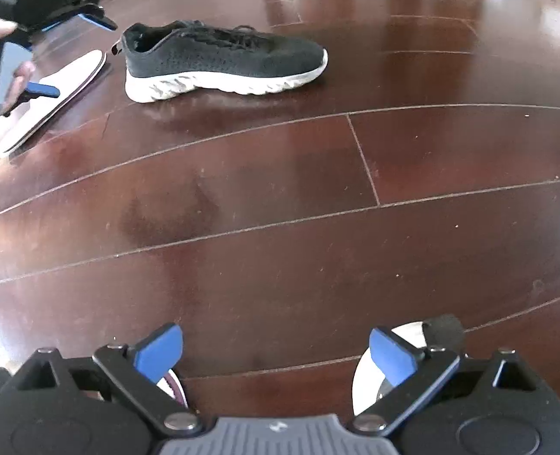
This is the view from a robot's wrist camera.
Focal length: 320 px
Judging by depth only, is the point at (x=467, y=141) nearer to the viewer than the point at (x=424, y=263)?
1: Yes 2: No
2
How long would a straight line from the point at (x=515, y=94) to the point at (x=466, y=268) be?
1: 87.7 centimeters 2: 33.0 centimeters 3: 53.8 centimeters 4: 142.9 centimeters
2
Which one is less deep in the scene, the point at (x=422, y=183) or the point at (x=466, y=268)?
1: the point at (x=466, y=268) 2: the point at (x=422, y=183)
1
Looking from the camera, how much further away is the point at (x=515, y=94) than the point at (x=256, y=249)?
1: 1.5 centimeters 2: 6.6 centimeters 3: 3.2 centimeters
2
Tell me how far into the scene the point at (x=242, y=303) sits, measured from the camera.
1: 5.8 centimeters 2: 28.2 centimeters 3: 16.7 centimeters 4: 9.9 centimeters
2
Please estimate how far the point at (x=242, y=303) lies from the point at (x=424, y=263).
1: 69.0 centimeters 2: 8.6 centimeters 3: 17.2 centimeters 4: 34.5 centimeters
3
